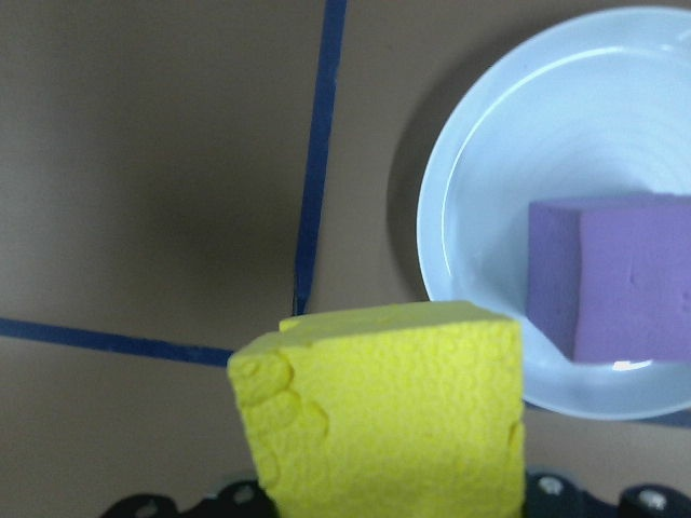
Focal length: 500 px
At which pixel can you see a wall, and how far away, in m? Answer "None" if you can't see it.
None

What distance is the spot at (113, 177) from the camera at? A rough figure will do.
roughly 0.25 m

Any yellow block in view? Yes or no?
yes

